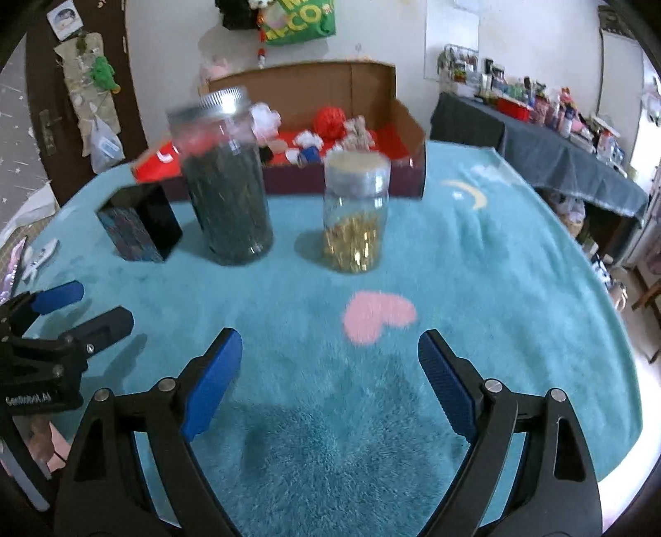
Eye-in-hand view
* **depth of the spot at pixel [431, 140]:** 1176 mm
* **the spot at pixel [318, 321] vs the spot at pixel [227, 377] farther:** The spot at pixel [318, 321]
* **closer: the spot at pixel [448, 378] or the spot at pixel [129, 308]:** The spot at pixel [448, 378]
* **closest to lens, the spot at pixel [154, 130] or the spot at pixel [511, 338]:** The spot at pixel [511, 338]
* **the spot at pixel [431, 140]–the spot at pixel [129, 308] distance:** 1425 mm
